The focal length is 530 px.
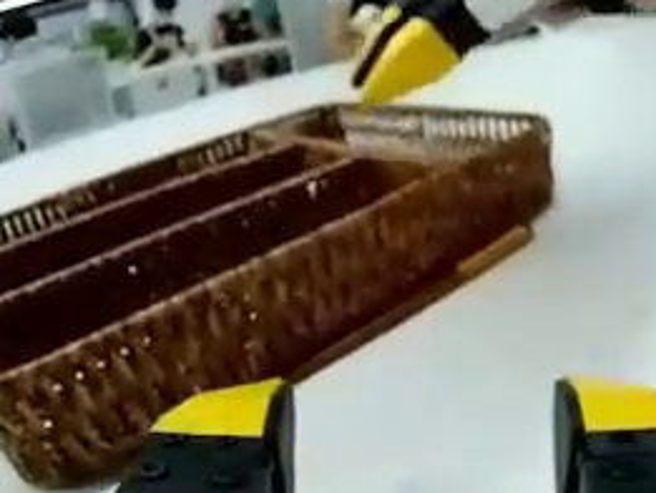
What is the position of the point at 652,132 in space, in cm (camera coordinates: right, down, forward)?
(27.5, -9.1, 38.6)

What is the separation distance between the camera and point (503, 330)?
212mm

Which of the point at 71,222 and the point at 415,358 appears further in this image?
the point at 71,222

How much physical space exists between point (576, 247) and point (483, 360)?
0.102 metres

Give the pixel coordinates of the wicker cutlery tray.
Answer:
[267, 257]

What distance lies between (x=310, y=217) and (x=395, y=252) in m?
0.084

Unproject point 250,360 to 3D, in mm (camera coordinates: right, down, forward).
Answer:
(-31, 46, 209)

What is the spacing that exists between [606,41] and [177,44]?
2561 mm

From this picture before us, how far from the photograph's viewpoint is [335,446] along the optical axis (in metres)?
0.172

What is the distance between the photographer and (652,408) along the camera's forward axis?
87 millimetres

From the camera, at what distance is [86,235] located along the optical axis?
317 mm

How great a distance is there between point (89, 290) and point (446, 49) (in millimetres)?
209

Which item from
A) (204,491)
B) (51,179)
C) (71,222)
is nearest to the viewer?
(204,491)

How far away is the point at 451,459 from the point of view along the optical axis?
0.155m

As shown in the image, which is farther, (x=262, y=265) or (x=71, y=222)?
(x=71, y=222)

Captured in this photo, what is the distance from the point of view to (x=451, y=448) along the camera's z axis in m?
0.159

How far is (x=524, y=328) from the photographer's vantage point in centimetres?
21.1

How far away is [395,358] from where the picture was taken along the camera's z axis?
0.212m
